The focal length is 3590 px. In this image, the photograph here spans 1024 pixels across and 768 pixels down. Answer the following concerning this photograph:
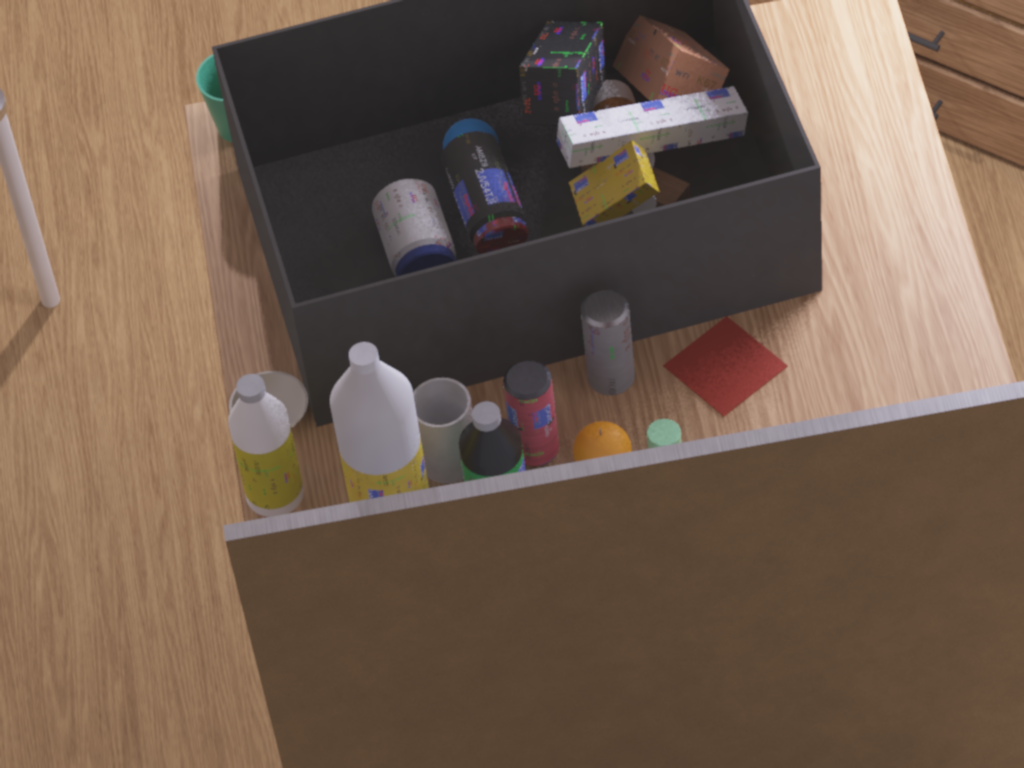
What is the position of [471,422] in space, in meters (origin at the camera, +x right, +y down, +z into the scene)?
(-0.044, 0.041, 3.864)

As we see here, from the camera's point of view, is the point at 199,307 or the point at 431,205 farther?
the point at 199,307

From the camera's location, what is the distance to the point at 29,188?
18.151 ft

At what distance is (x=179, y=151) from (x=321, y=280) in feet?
4.704

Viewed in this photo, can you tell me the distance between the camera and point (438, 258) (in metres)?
4.100

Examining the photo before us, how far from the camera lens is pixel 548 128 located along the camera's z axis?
428.2cm

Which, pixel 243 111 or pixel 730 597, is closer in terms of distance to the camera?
pixel 730 597

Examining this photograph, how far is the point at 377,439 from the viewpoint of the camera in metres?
3.762

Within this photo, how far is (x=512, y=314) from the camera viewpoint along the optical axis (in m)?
3.987

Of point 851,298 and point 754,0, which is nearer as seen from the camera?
point 851,298

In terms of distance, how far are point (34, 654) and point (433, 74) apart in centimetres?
122.2

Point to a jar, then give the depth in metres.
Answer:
[412,227], 4.109 metres

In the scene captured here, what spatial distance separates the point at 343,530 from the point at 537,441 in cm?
31.8

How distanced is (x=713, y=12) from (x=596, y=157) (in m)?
0.331

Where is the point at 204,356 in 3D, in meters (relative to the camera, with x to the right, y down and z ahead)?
(-0.455, -0.041, 5.311)

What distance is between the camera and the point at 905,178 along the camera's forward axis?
4198 mm

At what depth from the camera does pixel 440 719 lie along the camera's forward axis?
4.046 meters

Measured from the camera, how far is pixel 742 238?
3.993 metres
